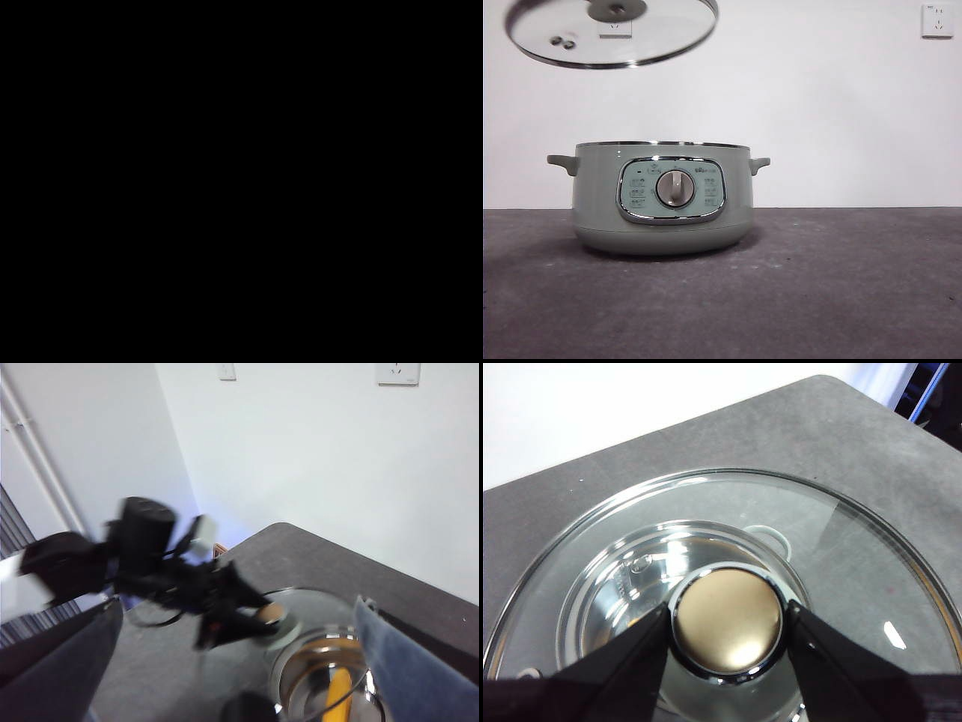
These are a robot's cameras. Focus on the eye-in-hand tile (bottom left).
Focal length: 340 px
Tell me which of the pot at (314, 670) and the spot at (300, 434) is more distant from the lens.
spot at (300, 434)
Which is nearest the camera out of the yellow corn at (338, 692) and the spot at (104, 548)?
spot at (104, 548)
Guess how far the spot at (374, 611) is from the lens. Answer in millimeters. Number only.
120
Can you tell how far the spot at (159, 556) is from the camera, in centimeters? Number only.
36.7
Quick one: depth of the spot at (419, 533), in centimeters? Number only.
78.6
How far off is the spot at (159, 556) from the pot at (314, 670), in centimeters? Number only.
38.9
